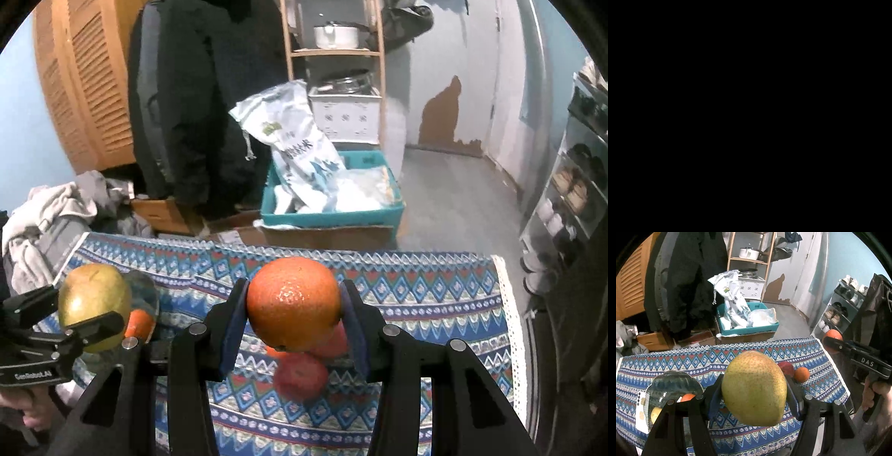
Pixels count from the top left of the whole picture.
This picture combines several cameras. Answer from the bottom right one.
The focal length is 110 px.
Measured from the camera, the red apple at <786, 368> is 13.4 in away.
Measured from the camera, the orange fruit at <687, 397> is 8.5 in away.
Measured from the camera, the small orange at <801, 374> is 13.8 in away.
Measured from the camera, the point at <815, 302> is 50.1 in away.
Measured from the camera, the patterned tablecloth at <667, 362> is 11.9 in away.
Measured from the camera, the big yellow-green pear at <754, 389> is 2.8 in away.
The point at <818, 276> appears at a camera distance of 45.0 in.
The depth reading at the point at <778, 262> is 45.8 in.
